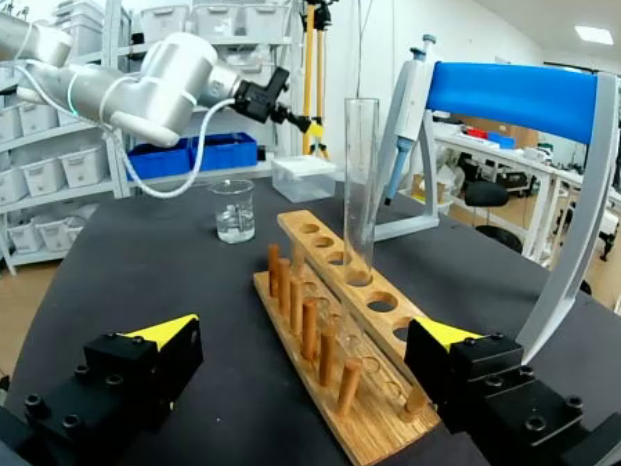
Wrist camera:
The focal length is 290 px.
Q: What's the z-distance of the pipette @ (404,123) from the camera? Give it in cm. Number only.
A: 32.3
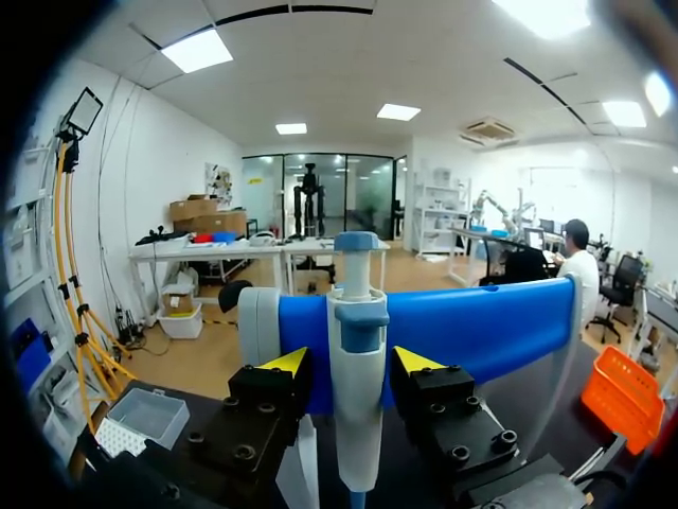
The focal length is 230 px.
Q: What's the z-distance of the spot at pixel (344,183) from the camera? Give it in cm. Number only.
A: 548.6
